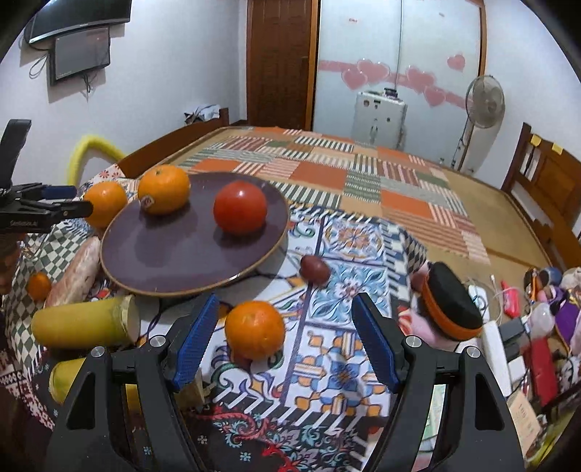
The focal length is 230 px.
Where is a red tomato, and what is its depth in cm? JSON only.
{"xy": [240, 203], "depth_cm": 17.9}
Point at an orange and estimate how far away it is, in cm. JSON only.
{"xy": [253, 326], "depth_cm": 11.7}
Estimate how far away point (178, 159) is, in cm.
86.7
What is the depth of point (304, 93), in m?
2.161
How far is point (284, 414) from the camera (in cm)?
10.3
